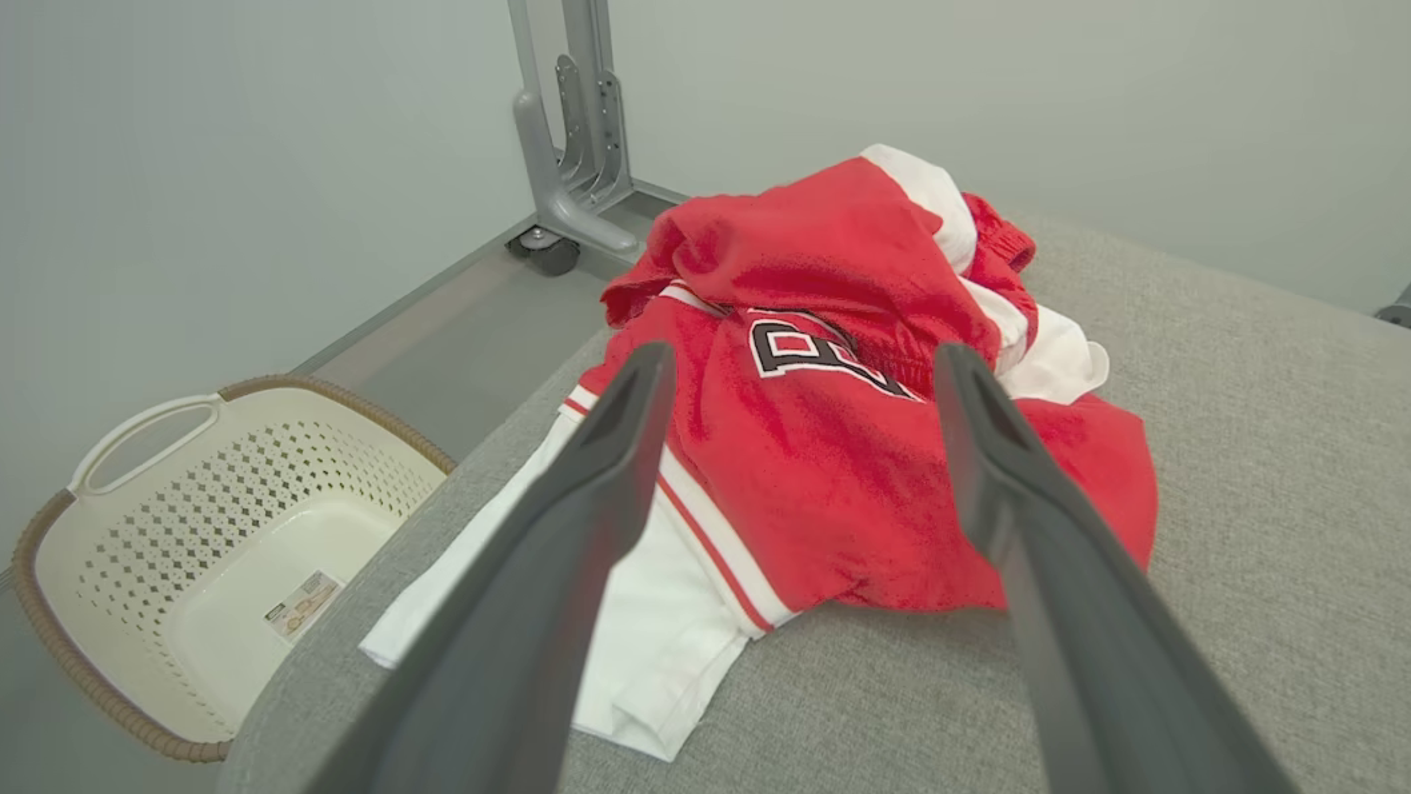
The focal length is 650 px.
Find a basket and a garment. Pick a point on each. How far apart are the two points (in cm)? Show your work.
Basket: at (184, 522), depth: about 49.4 cm
Garment: at (850, 402), depth: about 21.9 cm
Difference across the image: about 51.0 cm
Depth difference = 49.4 - 21.9 = 27.5 cm
Distance = sqrt(difference across the image^2 + depth difference^2) = sqrt(51.0^2 + 27.5^2) = 57.9 cm
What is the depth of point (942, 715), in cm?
20.1
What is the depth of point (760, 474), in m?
0.217
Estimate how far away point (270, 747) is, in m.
0.185
